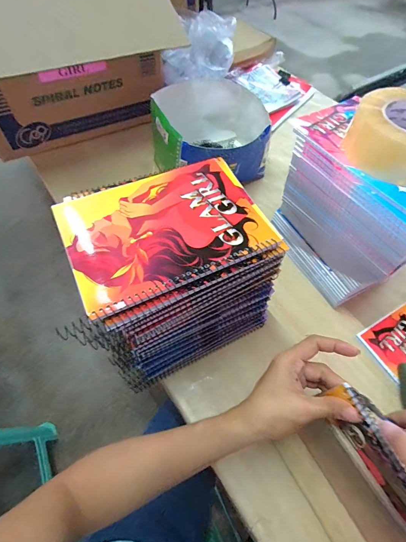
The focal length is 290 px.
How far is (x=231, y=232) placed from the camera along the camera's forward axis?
0.984ft

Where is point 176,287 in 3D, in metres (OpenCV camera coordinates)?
(-0.024, 0.014, 0.264)

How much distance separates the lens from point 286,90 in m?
0.842

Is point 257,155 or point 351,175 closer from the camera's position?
point 351,175

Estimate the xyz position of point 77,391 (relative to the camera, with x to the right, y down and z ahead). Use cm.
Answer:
(-58.8, 56.6, 138.9)

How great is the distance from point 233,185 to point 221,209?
4.4 centimetres

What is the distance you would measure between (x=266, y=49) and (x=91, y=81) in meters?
0.656

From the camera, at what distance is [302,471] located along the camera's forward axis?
381 mm

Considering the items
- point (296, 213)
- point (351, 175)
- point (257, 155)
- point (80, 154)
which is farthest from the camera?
point (80, 154)

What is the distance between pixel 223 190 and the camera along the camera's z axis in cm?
33.8

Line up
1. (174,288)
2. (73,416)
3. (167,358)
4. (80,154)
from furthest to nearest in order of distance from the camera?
1. (73,416)
2. (80,154)
3. (167,358)
4. (174,288)

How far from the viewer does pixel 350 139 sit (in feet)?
1.201

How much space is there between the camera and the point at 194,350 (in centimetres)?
41.9

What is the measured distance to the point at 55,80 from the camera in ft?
2.001

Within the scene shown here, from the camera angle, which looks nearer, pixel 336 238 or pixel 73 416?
pixel 336 238

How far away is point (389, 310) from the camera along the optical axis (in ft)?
1.658

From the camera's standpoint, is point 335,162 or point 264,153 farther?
point 264,153

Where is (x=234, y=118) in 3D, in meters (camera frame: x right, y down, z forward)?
(0.079, -0.376, 0.719)

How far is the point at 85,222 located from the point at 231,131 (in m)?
0.571

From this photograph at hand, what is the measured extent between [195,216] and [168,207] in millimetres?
32

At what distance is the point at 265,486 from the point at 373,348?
10.37 inches

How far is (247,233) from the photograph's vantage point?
30.0 centimetres

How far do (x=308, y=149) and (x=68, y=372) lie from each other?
1.457m
